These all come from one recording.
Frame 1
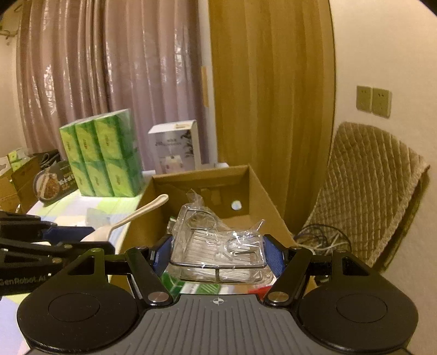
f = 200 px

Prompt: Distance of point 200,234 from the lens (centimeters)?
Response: 13.7 cm.

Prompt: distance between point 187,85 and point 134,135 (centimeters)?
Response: 91.0 cm.

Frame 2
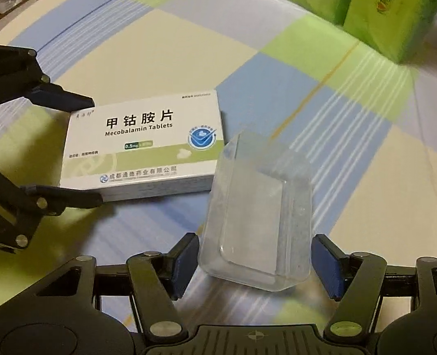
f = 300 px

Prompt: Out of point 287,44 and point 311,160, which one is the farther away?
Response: Point 287,44.

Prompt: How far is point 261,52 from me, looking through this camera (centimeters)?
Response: 27.3 cm.

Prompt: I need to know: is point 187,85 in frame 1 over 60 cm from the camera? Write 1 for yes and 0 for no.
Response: 1

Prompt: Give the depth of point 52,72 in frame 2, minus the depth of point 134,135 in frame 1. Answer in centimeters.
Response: -30.5 cm.

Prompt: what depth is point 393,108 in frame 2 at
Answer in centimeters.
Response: 24.3 cm.

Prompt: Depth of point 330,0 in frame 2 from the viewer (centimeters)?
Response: 27.0 cm.

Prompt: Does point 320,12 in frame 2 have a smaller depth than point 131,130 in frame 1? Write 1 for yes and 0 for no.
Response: 1

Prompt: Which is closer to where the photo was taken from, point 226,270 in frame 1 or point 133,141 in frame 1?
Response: Point 226,270 in frame 1.

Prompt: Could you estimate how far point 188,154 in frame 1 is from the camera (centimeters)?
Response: 59.0 cm.

